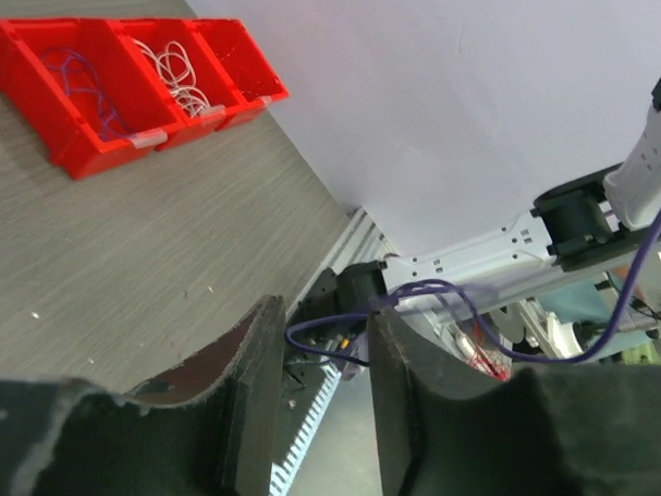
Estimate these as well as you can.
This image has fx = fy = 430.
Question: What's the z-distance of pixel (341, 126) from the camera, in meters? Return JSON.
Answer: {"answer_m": 0.789}

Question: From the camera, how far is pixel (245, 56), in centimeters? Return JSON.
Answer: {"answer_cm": 66.6}

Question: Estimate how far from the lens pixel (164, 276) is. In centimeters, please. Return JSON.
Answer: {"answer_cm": 48.2}

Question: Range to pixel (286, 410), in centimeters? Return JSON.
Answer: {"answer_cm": 52.5}

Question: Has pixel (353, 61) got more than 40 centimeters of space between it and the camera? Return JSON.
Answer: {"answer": true}

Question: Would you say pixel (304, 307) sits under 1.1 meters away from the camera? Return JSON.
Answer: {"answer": true}

